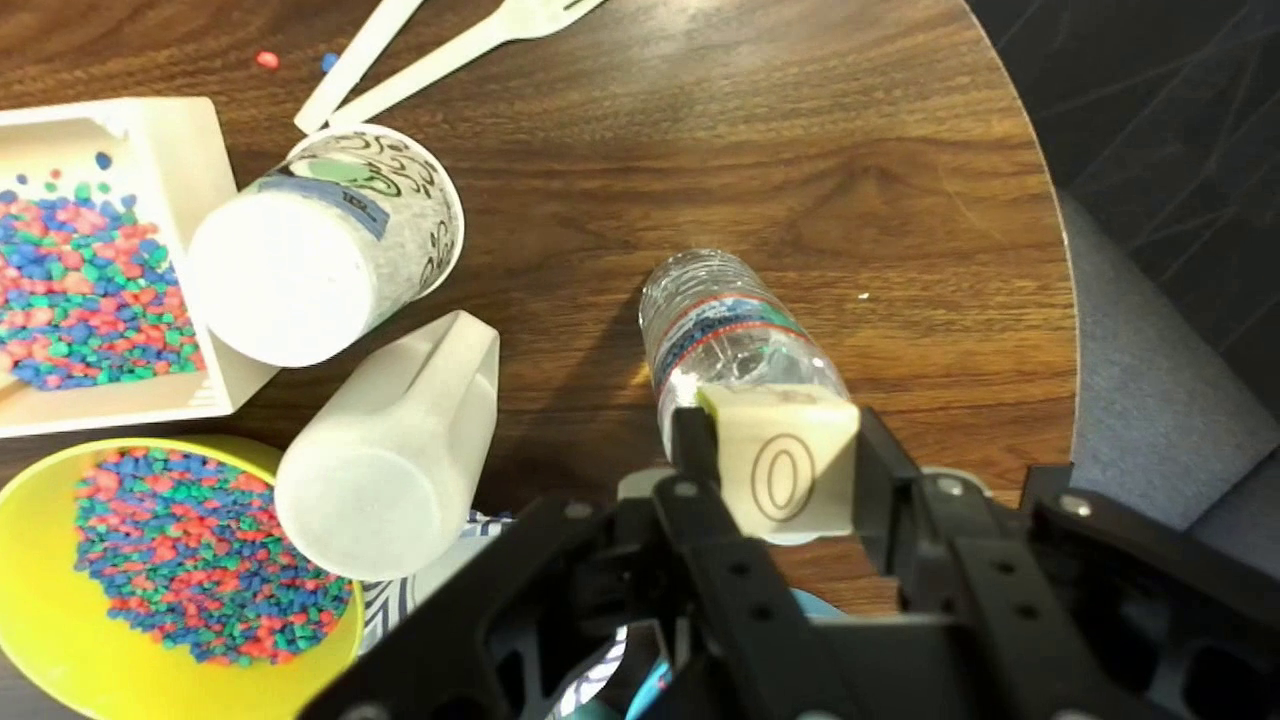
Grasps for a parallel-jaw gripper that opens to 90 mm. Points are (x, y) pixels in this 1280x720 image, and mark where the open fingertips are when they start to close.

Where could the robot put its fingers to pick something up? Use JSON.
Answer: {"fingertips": [[282, 450], [489, 476]]}

